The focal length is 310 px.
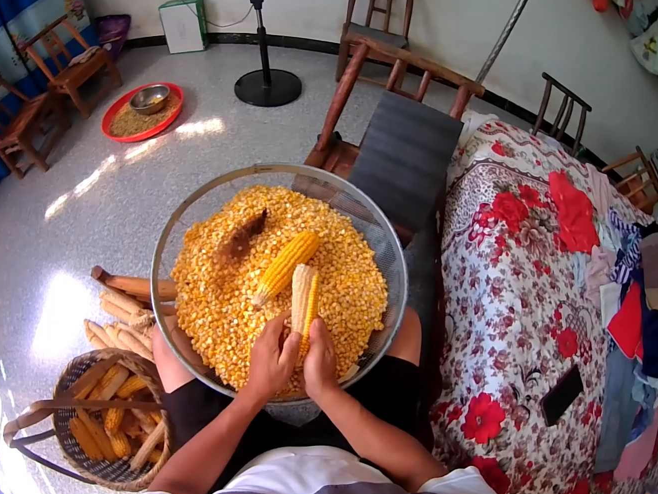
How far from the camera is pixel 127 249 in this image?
1.018 metres

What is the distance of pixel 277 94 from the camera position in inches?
57.09

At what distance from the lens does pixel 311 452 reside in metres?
0.401

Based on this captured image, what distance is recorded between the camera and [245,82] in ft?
5.104

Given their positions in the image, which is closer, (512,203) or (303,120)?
(512,203)

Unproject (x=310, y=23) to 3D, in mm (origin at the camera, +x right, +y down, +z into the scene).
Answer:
(-61, -1385, 1536)

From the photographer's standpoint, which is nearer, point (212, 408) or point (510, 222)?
point (212, 408)

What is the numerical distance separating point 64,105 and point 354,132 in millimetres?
1644

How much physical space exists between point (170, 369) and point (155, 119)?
1347 mm

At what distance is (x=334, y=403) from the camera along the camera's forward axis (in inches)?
17.25

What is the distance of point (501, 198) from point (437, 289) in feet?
1.143

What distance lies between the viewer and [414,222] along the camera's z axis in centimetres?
82.6

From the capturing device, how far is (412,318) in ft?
2.064

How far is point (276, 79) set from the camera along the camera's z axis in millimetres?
1444

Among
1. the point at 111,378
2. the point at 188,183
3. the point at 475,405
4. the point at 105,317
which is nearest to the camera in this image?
the point at 475,405

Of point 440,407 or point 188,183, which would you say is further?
point 188,183

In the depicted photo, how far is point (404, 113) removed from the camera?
0.770 m

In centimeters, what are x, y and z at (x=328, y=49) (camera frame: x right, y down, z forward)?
(3.8, -125.5, 167.4)

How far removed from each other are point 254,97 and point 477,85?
1206 millimetres

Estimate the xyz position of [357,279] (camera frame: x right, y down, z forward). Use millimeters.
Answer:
(59, 67, 645)

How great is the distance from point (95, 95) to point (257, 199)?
5.535 ft

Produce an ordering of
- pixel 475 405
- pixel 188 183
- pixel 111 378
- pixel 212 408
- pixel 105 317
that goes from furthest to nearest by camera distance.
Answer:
pixel 188 183
pixel 105 317
pixel 111 378
pixel 475 405
pixel 212 408

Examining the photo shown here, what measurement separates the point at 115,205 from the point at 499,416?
1514mm
